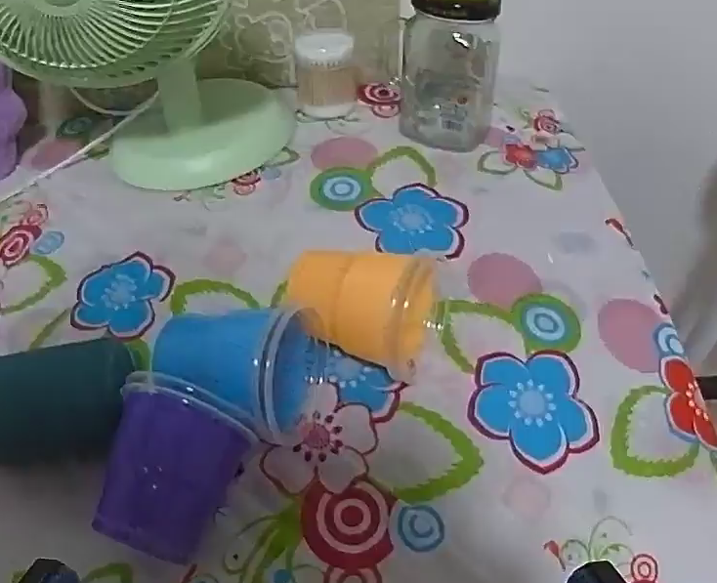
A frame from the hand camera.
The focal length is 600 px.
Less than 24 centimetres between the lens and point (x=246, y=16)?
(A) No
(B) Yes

A

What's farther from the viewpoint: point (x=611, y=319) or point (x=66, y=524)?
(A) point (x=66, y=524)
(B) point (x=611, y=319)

B

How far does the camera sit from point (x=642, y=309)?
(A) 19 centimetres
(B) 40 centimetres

B

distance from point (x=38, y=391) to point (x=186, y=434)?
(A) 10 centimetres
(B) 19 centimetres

A

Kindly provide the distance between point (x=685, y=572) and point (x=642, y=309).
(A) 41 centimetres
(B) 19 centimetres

B

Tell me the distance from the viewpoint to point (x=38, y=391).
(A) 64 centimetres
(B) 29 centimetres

B

